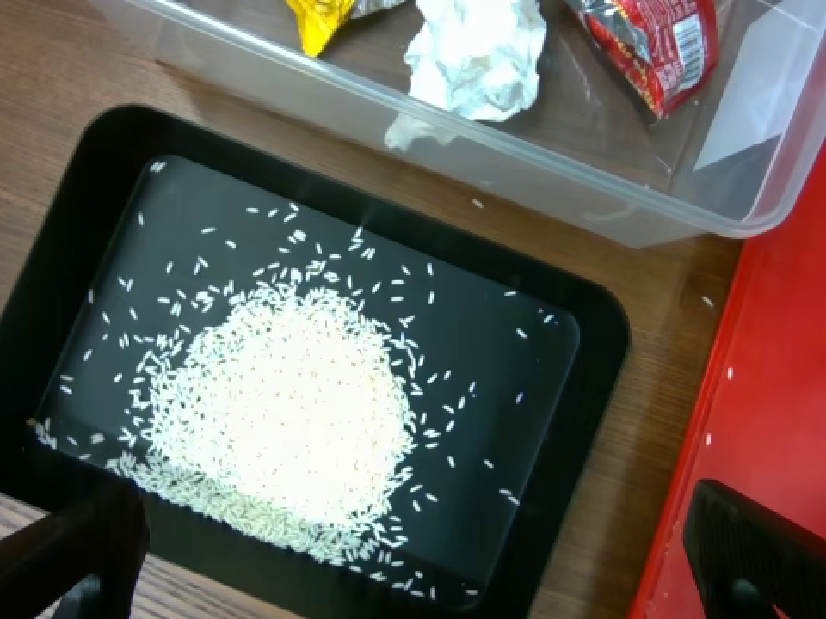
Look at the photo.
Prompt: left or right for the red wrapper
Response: Right.

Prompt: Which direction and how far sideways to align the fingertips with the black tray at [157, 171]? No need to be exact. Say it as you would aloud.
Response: Left: five inches.

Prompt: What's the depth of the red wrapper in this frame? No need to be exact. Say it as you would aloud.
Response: Ten inches.

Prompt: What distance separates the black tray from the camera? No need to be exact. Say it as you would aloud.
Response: Eleven inches.

